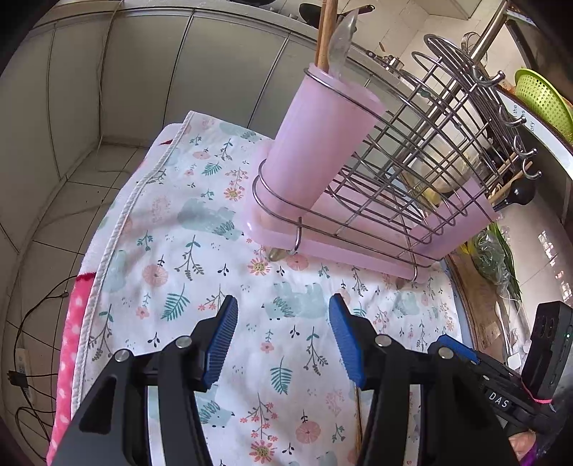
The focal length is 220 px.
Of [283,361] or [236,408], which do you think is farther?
[283,361]

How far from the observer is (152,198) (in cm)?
17.5

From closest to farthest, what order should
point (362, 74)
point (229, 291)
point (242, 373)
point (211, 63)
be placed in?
point (242, 373) → point (229, 291) → point (211, 63) → point (362, 74)

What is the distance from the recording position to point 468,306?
0.304 m

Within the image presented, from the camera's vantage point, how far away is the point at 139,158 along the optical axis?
2.724 feet

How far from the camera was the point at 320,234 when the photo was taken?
8.26 inches

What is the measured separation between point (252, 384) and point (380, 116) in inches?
8.06

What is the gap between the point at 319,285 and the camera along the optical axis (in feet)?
0.718

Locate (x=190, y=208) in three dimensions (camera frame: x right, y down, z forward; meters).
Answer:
(-0.090, -0.034, 0.196)

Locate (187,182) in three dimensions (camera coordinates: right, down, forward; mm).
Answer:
(-107, -68, 220)

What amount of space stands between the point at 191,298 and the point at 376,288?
0.206 m

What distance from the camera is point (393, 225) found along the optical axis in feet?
0.911

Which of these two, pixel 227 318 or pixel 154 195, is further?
pixel 154 195

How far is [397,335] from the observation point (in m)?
0.224

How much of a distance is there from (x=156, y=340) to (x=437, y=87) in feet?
4.598

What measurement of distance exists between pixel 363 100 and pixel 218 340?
14.6 centimetres

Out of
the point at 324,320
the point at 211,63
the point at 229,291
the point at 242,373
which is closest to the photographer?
the point at 242,373

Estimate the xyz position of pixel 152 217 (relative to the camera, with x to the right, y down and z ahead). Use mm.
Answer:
(-120, -24, 173)

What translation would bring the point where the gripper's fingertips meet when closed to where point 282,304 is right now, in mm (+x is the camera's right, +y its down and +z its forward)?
(-2, 18, 59)

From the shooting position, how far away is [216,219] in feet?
0.685

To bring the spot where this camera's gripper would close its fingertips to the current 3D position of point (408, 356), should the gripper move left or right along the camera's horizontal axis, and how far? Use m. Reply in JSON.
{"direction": "right", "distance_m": 0.045}

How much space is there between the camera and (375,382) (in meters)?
0.060

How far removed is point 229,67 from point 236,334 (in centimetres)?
91.9

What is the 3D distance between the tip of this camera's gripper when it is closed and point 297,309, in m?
0.068

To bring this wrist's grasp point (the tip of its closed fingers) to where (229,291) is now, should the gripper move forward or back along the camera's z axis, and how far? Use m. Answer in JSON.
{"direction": "forward", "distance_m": 0.046}

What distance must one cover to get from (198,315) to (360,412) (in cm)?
17.0

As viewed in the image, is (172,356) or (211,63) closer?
(172,356)
